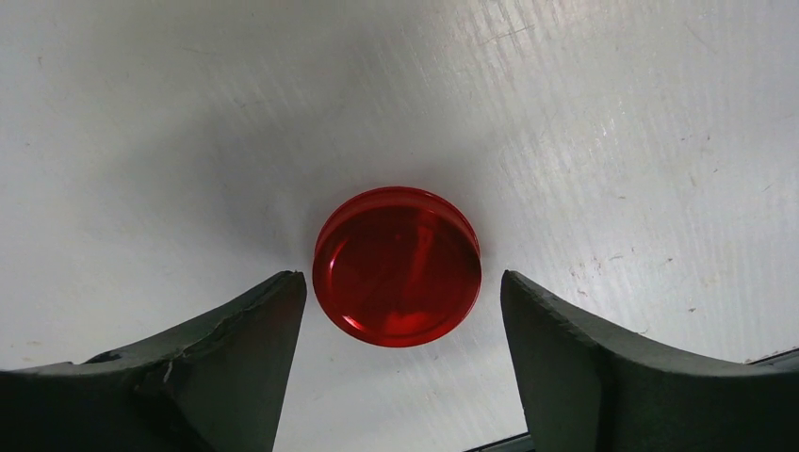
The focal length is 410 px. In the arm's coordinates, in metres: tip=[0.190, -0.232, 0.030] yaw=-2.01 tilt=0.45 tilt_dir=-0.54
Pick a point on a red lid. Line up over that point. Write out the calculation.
Red lid: at (398, 250)
Where the gripper would land: (400, 280)
Error right in the image ≈ -0.001 m
Error up in the image ≈ 0.013 m
Image right, in the arm's axes = (cos(yaw), sin(yaw)) = (cos(-2.01), sin(-2.01)) = (-0.425, -0.905)
Image up, in the arm's axes = (-sin(yaw), cos(yaw)) = (0.905, -0.425)
Move = error right * image right + error up * image up = -0.001 * (-0.425, -0.905) + 0.013 * (0.905, -0.425) = (0.012, -0.005) m
Target = tip + move = (0.190, -0.232) + (0.012, -0.005) = (0.202, -0.237) m
Distance to move = sqrt(0.012^2 + (-0.005)^2) = 0.013 m
Lined up before moving (within 0.02 m)? 0.013 < 0.02, so yes
